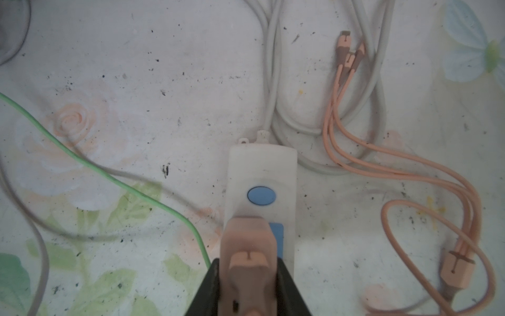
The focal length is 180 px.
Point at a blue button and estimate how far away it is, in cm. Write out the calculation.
Location: (260, 194)
Opposite edges: (247, 196), (275, 196)
Apparent size = 275 - 247 = 28 px
Actual size ≈ 2.0 cm
Distance = focal length · actual size / apparent size = 180 · 2.0 / 28 = 12.9 cm
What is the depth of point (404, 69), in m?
0.166
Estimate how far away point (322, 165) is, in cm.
15.5
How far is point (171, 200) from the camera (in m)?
0.153
